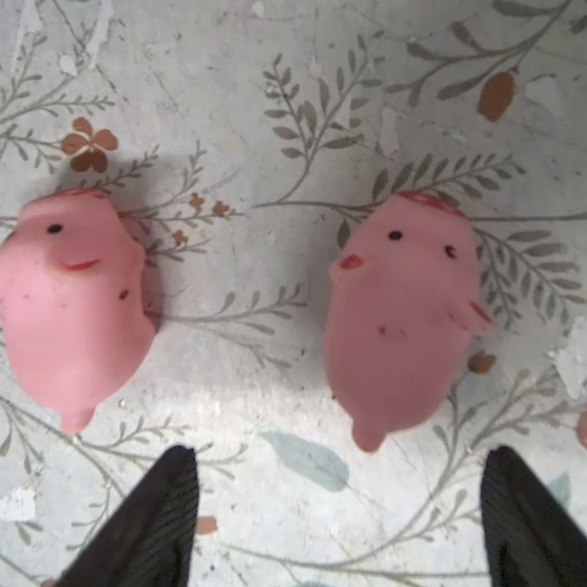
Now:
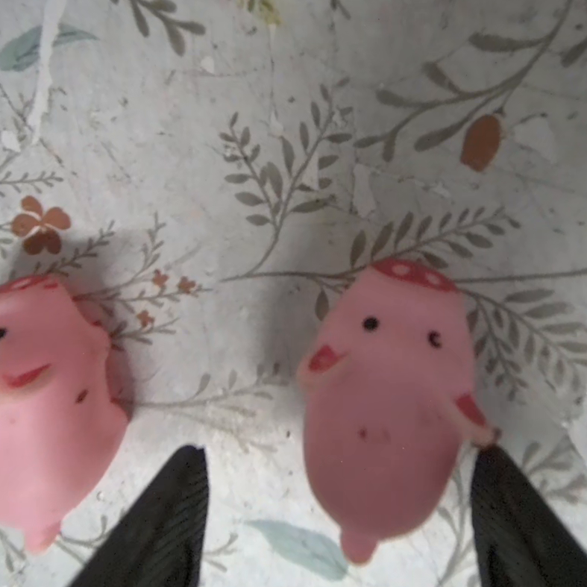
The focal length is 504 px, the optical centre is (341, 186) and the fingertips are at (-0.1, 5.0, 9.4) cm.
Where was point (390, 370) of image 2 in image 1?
[410, 275]
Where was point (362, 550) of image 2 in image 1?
[371, 439]
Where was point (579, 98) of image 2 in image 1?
[584, 63]
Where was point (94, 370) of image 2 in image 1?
[133, 276]
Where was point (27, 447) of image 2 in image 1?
[74, 330]
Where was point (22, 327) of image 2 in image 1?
[77, 225]
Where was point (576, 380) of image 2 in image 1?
[565, 314]
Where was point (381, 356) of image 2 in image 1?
[403, 262]
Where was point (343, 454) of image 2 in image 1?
[362, 347]
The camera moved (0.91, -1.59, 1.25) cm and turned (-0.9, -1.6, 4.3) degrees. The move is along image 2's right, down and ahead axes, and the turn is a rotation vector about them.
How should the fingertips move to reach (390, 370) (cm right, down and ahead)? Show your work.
Match in image 1: (410, 275)
Lens distortion: small
With the camera's turn undone = (410, 275) rotated by (0.9, 1.6, -4.3) degrees = (430, 261)
Disparity in y = 261 − 370 = -109 px
Pixels from centre = 261 − 186 = 75 px
Depth = (focal length × move down − pixels from centre × move ahead) ÷ disparity = (504 × (-1.59) − 75 × 1.25) ÷ (-109) = (-801.36 − 93.75) ÷ (-109) = -895.11 ÷ (-109) = 8.2 cm
Right of the camera ≈ 0.8 cm
Down from the camera ≈ 2.8 cm
Offset = (right, down, depth) − fingertips = (0.8, 2.8, 8.2) − (-0.1, 5.0, 9.4) = (0.9, -2.2, -1.2) cm
Between the fingers? no
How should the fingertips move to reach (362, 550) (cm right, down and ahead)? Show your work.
Match in image 1: (371, 439)
Lens distortion: small
With the camera's turn undone = (371, 439) rotated by (0.9, 1.6, -4.3) degrees = (403, 426)
Disparity in y = 426 − 550 = -124 px
Pixels from centre = 426 − 186 = 240 px
Depth = (focal length × move down − pixels from centre × move ahead) ÷ disparity = (504 × (-1.59) − 240 × 1.25) ÷ (-124) = (-801.36 − 300) ÷ (-124) = -1101.36 ÷ (-124) = 8.9 cm
Right of the camera ≈ 0.4 cm
Down from the camera ≈ 6.0 cm
Offset = (right, down, depth) − fingertips = (0.4, 6.0, 8.9) − (-0.1, 5.0, 9.4) = (0.5, 1.0, -0.5) cm
Between the fingers? yes
